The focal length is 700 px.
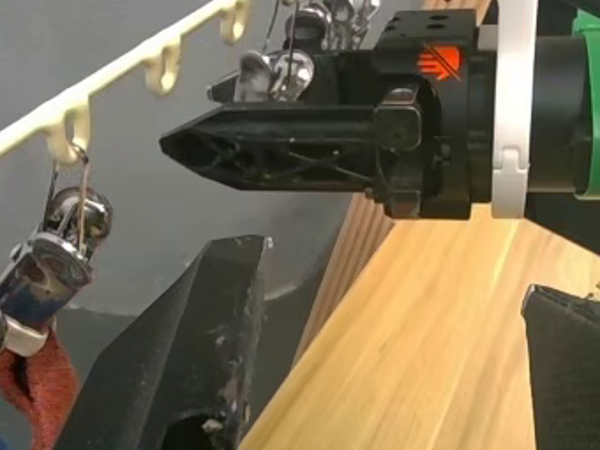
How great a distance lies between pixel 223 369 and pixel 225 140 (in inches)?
5.82

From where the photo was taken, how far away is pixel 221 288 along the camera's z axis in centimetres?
8.1

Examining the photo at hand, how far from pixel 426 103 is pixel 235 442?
0.15m

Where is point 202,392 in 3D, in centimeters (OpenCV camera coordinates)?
(-0.9, 1.6, 6.7)

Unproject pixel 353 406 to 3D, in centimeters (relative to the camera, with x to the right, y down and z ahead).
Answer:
(3.5, 11.8, 44.6)

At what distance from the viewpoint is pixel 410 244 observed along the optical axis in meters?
0.58

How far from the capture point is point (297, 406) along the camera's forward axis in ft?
1.46

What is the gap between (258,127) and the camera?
207mm

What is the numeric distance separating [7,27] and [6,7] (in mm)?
22

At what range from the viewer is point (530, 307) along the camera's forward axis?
0.11 m

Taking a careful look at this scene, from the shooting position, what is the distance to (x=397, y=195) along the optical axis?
20.5 cm

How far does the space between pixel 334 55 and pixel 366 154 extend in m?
0.04

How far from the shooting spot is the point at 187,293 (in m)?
0.08

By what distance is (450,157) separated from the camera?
0.20 meters

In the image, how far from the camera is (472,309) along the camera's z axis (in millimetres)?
524

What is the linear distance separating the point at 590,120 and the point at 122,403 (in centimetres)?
16.8

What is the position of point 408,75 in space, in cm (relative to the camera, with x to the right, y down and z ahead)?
(3.2, -4.4, 20.5)
